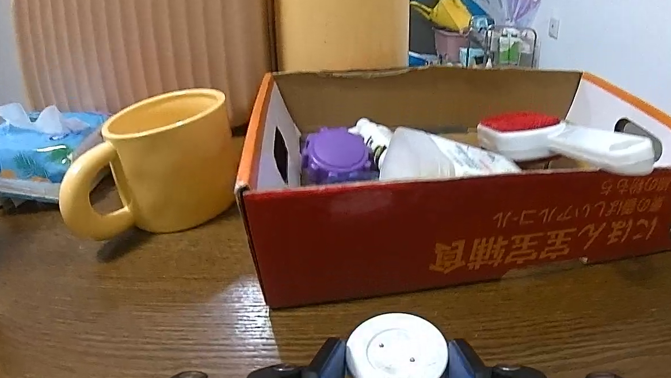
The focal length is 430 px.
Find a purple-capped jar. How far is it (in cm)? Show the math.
Pixel: (334, 156)
Edges: (302, 158), (369, 151)
Apparent size = √((369 − 302)² + (158 − 151)²) = 67 px
Real size ≈ 5.1 cm
Depth = focal length × real size / apparent size = 430 × 5.1 / 67 = 32.7 cm
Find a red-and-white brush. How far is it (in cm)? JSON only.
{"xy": [519, 135], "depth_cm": 28.8}
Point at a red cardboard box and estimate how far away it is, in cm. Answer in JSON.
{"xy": [357, 239], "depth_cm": 20.3}
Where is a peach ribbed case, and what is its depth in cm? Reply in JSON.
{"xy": [117, 23], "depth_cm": 31.9}
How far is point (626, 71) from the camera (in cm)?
115.0
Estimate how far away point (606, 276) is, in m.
0.248
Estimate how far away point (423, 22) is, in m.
2.656
